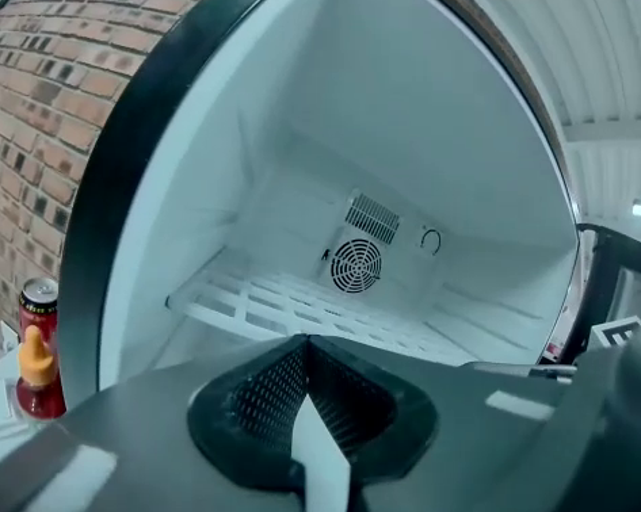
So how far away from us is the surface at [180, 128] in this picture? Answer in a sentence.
The surface at [180, 128] sits 40 millimetres from the camera.
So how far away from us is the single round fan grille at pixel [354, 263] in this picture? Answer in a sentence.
The single round fan grille at pixel [354, 263] sits 285 millimetres from the camera.
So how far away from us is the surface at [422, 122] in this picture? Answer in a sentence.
The surface at [422, 122] sits 143 millimetres from the camera.
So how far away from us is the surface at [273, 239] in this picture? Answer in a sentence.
The surface at [273, 239] sits 253 millimetres from the camera.
